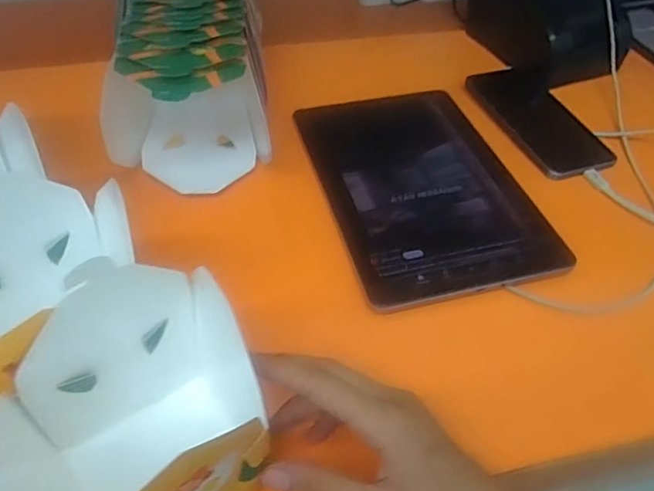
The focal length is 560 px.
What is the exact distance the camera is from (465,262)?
1.392 ft

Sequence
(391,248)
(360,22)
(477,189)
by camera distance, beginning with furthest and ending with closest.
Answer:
(360,22) > (477,189) > (391,248)

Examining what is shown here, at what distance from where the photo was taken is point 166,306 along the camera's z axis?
1.049ft

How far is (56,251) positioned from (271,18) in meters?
0.53

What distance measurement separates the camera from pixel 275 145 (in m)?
0.51

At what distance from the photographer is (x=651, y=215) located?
0.47 meters

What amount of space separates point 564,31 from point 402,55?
16.6 centimetres

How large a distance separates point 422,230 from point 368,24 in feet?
1.37

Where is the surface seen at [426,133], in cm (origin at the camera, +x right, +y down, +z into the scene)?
(9.4, -10.6, 52.6)

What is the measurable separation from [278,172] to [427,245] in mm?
150

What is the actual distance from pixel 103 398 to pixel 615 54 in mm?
582

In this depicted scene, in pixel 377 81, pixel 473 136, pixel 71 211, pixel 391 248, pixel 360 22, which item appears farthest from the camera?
pixel 360 22

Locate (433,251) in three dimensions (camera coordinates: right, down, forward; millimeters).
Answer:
(82, 4, 430)

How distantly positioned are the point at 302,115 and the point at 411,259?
0.20 meters

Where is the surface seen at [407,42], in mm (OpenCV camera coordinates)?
(93, -236, 644)

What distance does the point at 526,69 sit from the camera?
607 millimetres

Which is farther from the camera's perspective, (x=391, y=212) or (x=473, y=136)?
(x=473, y=136)

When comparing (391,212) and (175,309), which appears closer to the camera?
(175,309)

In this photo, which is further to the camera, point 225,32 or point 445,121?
point 445,121

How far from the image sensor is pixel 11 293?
13.90 inches

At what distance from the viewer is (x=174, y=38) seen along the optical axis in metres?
0.42

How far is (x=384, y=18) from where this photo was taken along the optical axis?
739 millimetres

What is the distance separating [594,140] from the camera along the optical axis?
533 mm
